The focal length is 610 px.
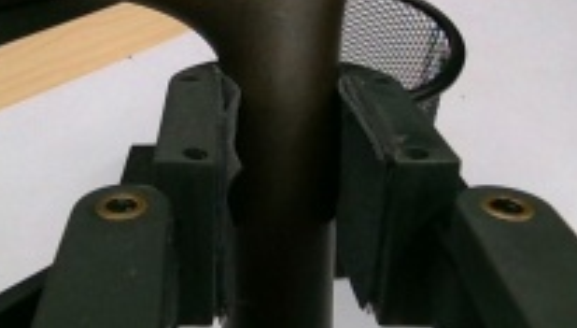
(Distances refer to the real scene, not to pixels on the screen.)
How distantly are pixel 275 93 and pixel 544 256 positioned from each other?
0.047m

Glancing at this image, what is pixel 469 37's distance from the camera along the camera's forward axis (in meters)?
0.422

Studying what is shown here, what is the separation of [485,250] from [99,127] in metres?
0.290

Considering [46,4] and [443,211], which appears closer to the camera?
[443,211]

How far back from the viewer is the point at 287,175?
0.329 feet

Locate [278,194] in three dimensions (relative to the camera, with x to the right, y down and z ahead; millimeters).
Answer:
(-2, 5, 101)

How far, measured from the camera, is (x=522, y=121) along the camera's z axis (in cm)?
35.9

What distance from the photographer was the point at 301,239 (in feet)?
0.337

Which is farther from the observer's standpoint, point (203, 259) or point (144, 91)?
point (144, 91)

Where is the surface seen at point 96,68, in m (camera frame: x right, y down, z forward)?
(-0.131, -0.065, 0.399)

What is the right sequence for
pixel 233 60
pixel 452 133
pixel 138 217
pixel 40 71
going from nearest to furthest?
pixel 138 217 → pixel 233 60 → pixel 452 133 → pixel 40 71

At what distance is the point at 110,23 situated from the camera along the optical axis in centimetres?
44.3

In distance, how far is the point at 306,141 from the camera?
10.1cm

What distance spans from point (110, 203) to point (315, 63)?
0.043m

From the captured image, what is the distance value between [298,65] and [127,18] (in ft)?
1.261

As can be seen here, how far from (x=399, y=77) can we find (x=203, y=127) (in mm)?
198

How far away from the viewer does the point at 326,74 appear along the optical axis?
10.1 cm

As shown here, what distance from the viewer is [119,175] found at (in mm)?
302

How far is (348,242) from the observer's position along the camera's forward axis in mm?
98

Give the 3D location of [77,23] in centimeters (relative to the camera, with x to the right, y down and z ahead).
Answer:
(-16.1, -10.6, 44.1)

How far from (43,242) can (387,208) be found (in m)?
0.225

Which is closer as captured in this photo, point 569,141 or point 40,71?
point 569,141

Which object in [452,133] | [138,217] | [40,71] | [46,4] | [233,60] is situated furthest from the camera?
[46,4]
